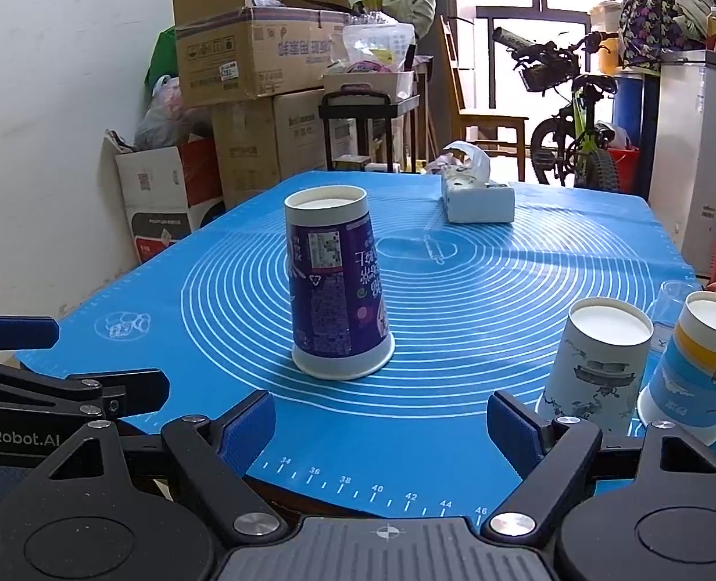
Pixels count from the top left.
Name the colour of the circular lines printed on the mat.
White
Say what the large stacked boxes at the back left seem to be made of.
Brown cardboard
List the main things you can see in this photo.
Upside-down cups, a tissue box, a blue mat, cardboard boxes, a chair, a bicycle and black gripper jaws are in view.
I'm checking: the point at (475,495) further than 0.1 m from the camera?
yes
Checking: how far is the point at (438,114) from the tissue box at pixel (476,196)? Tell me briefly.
The distance is about 1.698 m.
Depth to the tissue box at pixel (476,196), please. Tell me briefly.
It's about 0.543 m away.
